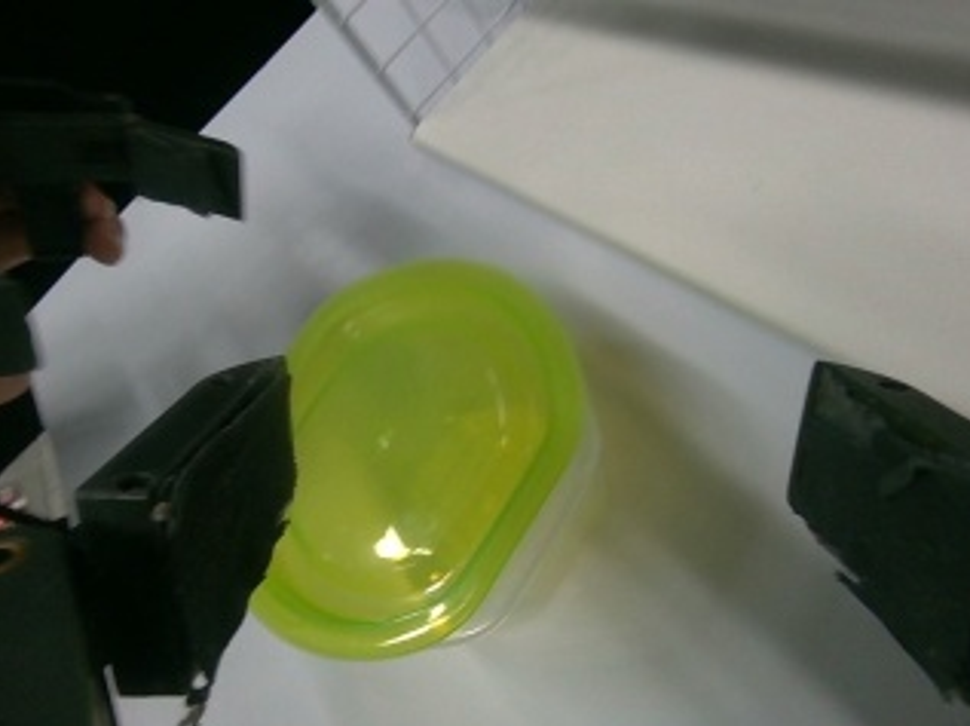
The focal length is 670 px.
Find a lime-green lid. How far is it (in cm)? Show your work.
Position in the image: (439, 390)
Edges: (397, 652), (455, 261)
Apparent size = sqrt((455 - 397)^2 + (652 - 261)^2) = 395 px
True size: about 9.7 cm
Depth = focal length * true size / apparent size = 670 * 9.7 / 395 = 16.5 cm
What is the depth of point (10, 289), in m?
0.133
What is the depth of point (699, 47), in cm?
24.3
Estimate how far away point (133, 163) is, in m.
0.218
